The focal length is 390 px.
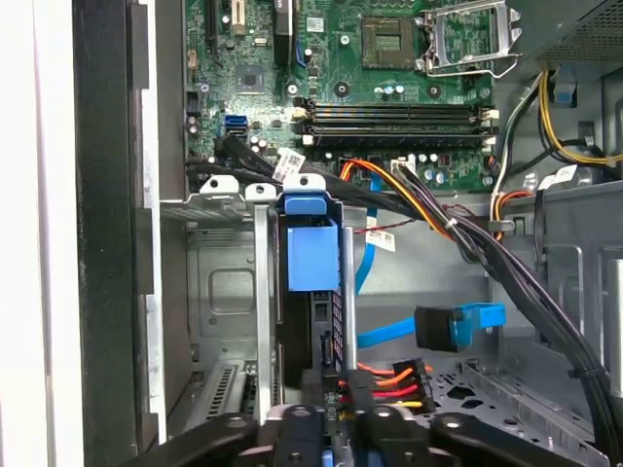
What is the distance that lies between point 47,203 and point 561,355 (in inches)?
15.34

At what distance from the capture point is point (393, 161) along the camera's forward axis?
0.287 meters

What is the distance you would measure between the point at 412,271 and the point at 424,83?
0.511 feet

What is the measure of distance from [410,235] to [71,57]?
265mm

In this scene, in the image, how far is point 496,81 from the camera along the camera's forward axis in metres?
0.327

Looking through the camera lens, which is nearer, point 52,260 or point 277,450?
point 277,450

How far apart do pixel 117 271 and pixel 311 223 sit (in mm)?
78

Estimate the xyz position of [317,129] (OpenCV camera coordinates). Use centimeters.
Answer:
(0.6, -8.4, 29.6)

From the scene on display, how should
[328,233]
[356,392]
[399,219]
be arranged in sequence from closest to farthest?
[356,392] → [328,233] → [399,219]

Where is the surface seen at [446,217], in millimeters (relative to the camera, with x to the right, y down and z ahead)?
(90, -14, 253)

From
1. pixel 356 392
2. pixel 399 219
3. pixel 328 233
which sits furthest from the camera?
pixel 399 219

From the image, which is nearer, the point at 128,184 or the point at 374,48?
the point at 128,184

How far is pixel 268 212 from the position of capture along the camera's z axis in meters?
0.164

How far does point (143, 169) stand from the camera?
0.144 metres

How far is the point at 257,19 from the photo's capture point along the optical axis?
298mm

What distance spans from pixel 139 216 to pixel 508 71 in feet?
0.951

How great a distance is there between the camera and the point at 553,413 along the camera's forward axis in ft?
0.782

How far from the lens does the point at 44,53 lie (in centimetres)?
30.2

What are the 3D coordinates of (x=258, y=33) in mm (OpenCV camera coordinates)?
(-40, -160, 299)

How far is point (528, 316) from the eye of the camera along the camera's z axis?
0.688ft

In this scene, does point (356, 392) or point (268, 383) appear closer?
point (356, 392)

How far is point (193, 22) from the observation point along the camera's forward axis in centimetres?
29.5

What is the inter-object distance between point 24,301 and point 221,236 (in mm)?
162
